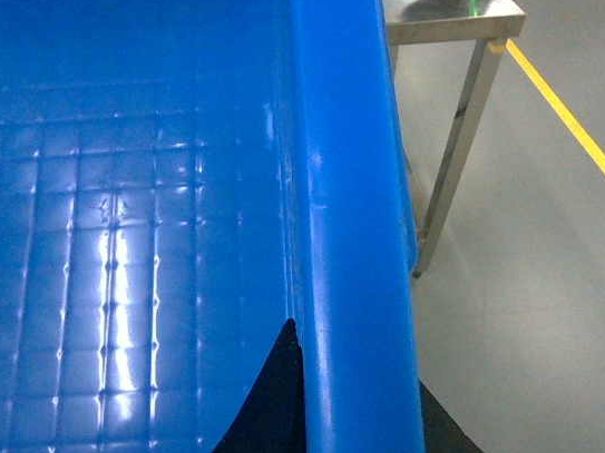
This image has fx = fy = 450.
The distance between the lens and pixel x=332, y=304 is 6.6 cm.
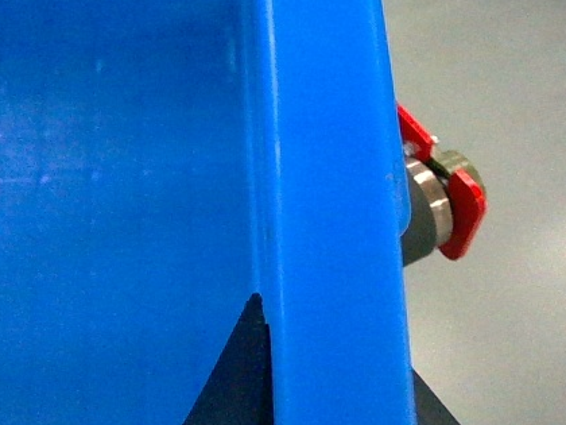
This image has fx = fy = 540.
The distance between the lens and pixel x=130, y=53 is 23.7 cm.
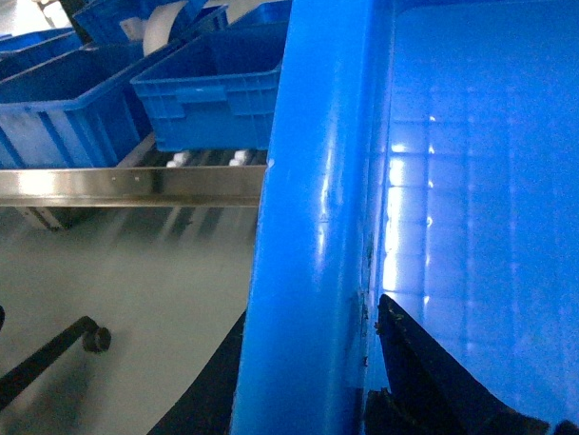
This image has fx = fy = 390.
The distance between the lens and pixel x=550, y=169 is 21.4 cm.
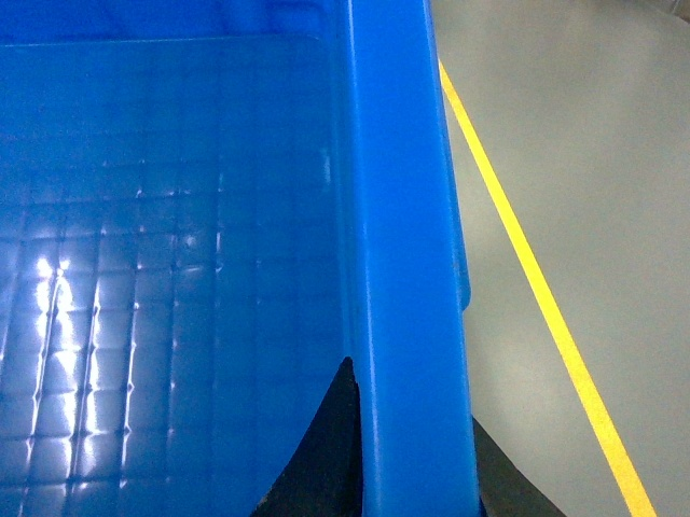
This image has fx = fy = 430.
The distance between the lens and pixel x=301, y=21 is 26.6 cm.
